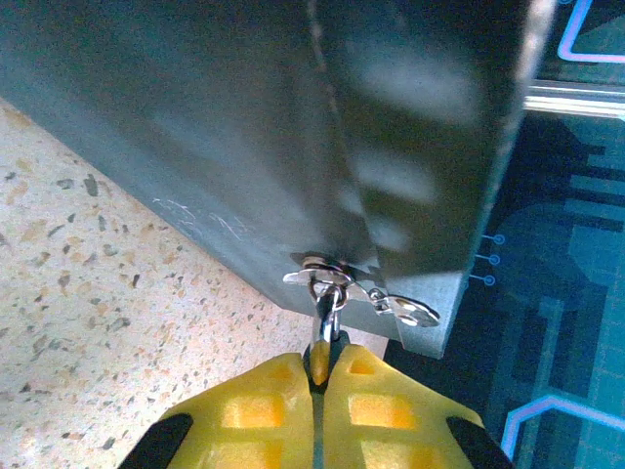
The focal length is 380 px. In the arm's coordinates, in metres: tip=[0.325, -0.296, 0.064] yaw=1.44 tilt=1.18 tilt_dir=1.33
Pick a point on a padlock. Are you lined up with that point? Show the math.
Padlock: pixel (325, 315)
Spot straight below the gripper: (153, 312)
Gap right in the image ≈ 0.006 m
Gap up in the image ≈ 0.013 m
Image right, in the arm's axes = (cos(yaw), sin(yaw)) = (cos(1.44), sin(1.44)) = (0.130, 0.991)
Image up, in the arm's axes = (-sin(yaw), cos(yaw)) = (-0.991, 0.130)
Move = gap right * image right + gap up * image up = 0.006 * (0.130, 0.991) + 0.013 * (-0.991, 0.130) = (-0.012, 0.008) m
Goal = tip + move = (0.325, -0.296) + (-0.012, 0.008) = (0.313, -0.288) m
Length of the move = sqrt((-0.012)^2 + 0.008^2) = 0.014 m
Lined up (within 0.02 m)? 0.014 < 0.02, so yes
